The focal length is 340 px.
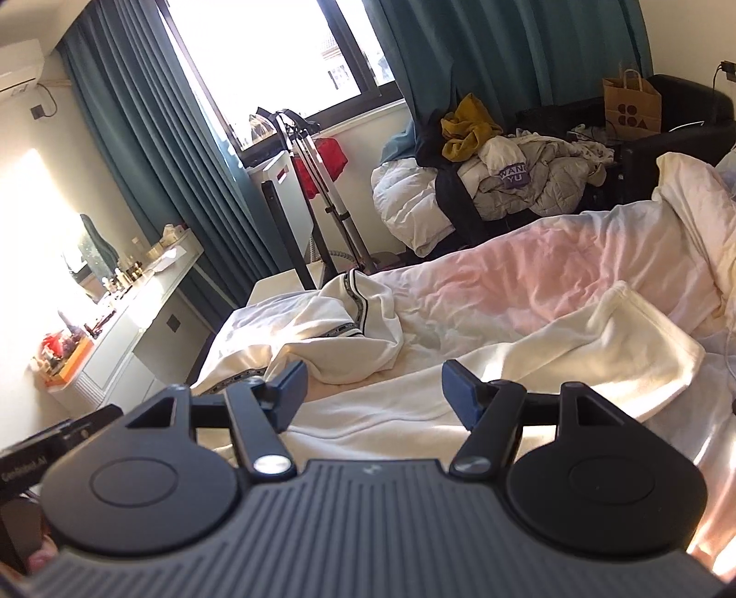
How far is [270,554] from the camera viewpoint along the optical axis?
0.04 metres

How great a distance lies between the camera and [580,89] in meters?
1.30

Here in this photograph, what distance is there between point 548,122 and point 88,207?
2.48 m

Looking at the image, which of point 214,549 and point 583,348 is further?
point 583,348

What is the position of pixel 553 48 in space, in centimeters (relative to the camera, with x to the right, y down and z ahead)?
(87.5, -116.9, 120.4)

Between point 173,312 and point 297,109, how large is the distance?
151.2 cm

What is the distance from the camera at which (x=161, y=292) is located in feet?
5.01

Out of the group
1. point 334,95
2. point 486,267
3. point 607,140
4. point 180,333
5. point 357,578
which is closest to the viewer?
point 357,578

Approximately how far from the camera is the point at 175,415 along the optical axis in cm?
6.6

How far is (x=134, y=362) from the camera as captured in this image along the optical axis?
1251 mm

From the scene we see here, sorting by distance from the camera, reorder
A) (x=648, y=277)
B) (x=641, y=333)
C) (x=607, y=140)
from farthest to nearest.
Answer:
(x=607, y=140)
(x=648, y=277)
(x=641, y=333)

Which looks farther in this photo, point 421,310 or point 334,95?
point 334,95

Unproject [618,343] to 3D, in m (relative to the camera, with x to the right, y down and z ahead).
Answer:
(0.367, 0.085, 0.417)

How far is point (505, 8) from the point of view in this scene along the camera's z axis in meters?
1.12

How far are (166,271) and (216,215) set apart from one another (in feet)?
1.53

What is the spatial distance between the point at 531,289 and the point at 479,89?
1233 mm

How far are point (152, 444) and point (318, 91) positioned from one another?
1.94 m

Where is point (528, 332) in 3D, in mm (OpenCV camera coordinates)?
(258, 77, 531)

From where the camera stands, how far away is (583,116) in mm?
1318

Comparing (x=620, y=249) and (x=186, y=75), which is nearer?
(x=620, y=249)

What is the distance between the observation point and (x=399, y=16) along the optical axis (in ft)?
3.79

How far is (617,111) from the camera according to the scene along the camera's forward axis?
1.14m

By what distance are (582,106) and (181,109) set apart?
6.853 feet
